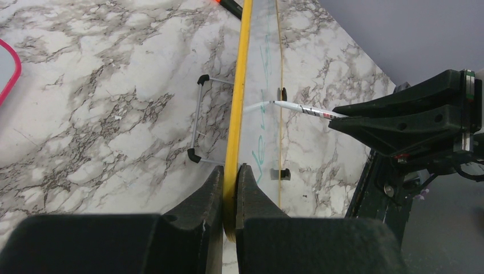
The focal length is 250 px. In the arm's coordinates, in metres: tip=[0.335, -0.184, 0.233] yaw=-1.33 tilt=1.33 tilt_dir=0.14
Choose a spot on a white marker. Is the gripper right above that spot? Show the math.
White marker: at (315, 111)
Where the gripper would land: (171, 217)
Offset right in the image ≈ 0.134 m
Offset up in the image ≈ 0.112 m
Image right, in the arm's axes = (cos(yaw), sin(yaw)) = (cos(-1.33), sin(-1.33)) = (0.238, -0.971)
Image up, in the arm's axes = (-sin(yaw), cos(yaw)) = (0.971, 0.238)
Move = offset right × image right + offset up × image up = 0.134 × (0.238, -0.971) + 0.112 × (0.971, 0.238) = (0.141, -0.103) m
Target = tip + move = (0.335, -0.184) + (0.141, -0.103) = (0.476, -0.287) m
Length of the move = √(0.141² + (-0.103)²) = 0.175 m
Lined up (within 0.02 m)? 0.175 ≥ 0.02, so no
